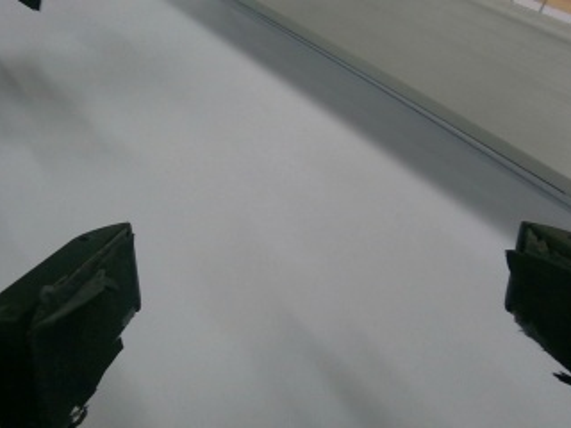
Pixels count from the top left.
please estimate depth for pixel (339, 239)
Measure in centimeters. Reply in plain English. Pixel (339, 239) has a depth from the camera of 20.8 cm.
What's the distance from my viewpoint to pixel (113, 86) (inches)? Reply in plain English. Pixel (113, 86) appears at a camera distance of 11.3 in.
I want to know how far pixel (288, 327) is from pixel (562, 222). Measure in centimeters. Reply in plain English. Pixel (288, 327) and pixel (562, 222) sit about 16.1 cm from each other.
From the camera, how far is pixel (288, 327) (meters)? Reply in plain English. Pixel (288, 327) sits 0.181 m from the camera.
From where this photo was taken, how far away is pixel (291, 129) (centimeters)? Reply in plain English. From where the picture was taken, pixel (291, 129) is about 25.8 cm away.
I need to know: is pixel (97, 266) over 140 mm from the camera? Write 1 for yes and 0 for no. 0
